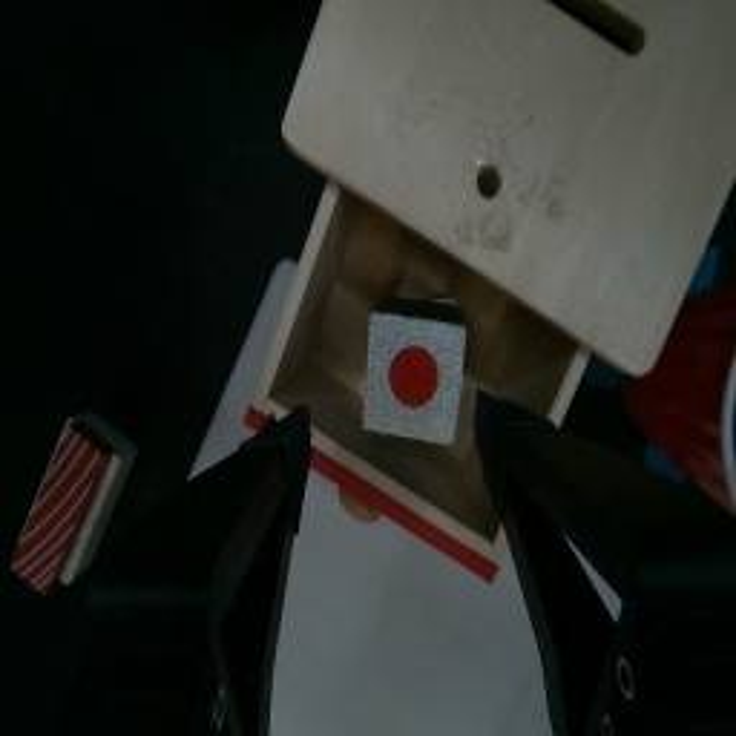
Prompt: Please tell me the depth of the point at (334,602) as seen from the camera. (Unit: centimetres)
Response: about 27.8 cm

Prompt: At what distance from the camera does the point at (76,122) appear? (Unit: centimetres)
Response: about 25.7 cm

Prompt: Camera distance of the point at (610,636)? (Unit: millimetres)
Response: about 100 mm

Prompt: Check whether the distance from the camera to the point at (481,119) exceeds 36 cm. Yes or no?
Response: no

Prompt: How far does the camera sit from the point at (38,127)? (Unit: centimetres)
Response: about 25.8 cm

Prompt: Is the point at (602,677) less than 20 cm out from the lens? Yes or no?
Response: yes

